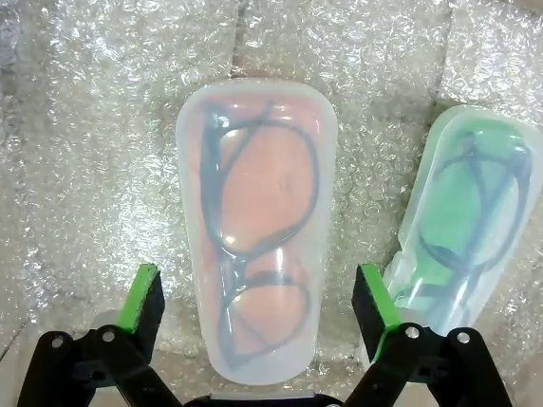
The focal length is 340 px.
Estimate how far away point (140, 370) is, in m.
0.073
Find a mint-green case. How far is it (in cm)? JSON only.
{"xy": [477, 209], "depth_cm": 14.0}
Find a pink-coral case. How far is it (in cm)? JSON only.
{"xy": [255, 227], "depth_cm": 15.3}
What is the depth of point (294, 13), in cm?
12.5
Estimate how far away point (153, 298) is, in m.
0.115
